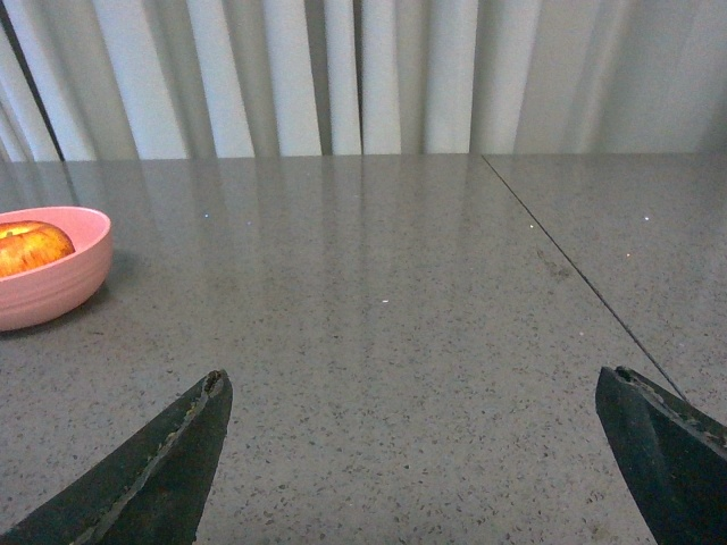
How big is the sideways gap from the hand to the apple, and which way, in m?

left 0.246

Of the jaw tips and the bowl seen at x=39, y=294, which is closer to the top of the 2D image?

the bowl seen at x=39, y=294

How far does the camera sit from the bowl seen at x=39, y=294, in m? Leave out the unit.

0.292

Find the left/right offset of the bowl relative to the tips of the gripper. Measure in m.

left 0.220

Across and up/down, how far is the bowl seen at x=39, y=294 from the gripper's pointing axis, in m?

left 0.220 and down 0.086

